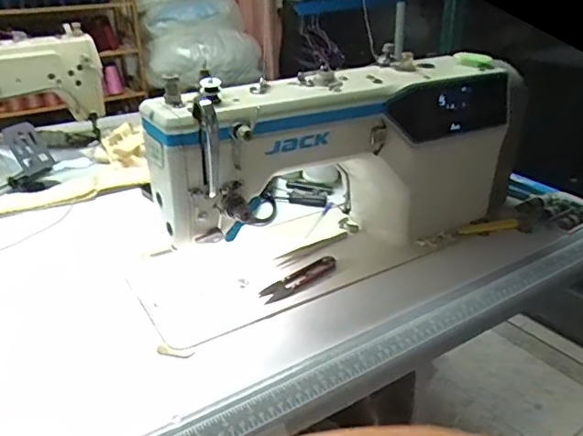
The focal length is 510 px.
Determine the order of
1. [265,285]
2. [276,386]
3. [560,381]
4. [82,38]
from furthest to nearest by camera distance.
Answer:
1. [560,381]
2. [82,38]
3. [265,285]
4. [276,386]

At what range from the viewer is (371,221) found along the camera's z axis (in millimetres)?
717

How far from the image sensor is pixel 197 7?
1.861 meters

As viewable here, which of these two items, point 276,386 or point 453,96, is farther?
point 453,96

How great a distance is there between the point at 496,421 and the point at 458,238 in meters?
0.945

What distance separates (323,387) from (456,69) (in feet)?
1.538

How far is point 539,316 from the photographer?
1.482 meters

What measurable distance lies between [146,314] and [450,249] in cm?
41.3

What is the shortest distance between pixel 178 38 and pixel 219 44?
149 mm

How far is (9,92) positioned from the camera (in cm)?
95.4

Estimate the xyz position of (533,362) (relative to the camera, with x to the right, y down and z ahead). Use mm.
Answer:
(735, 437, 1549)

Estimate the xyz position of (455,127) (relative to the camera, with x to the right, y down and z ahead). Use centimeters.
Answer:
(20.9, -11.5, 65.3)

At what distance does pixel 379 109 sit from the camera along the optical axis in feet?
1.743

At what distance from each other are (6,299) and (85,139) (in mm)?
507

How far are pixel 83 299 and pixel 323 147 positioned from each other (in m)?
0.342

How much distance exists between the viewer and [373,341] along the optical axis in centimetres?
53.9

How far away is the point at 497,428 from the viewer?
1.425m

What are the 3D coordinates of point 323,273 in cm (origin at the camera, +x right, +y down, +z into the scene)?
(3.9, 6.9, 63.4)

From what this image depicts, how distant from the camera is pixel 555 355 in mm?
1473

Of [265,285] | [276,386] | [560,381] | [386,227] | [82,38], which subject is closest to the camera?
[276,386]

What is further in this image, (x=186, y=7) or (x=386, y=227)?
(x=186, y=7)

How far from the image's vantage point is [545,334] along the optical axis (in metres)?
1.487

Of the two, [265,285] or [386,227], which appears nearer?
[265,285]
